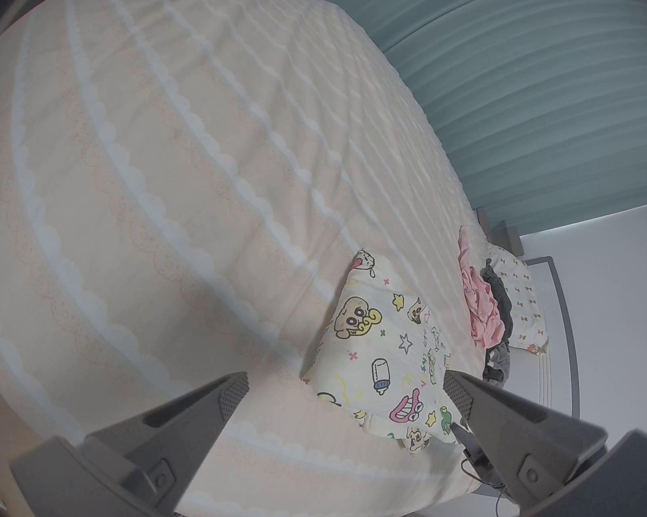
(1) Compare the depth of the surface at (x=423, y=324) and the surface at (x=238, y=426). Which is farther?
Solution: the surface at (x=423, y=324)
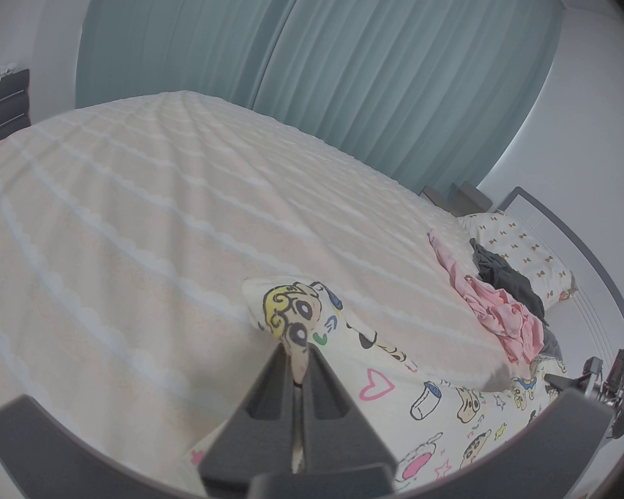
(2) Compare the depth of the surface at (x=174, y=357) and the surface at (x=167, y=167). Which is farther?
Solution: the surface at (x=167, y=167)
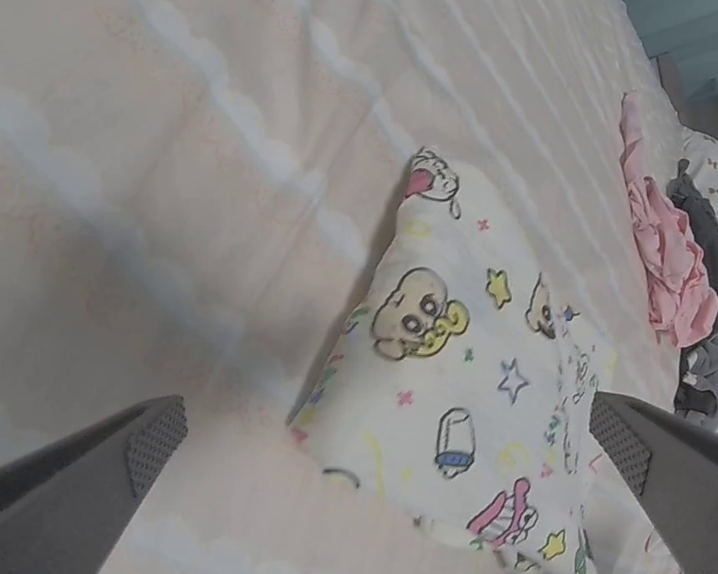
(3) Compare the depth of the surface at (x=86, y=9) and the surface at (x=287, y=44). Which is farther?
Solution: the surface at (x=287, y=44)
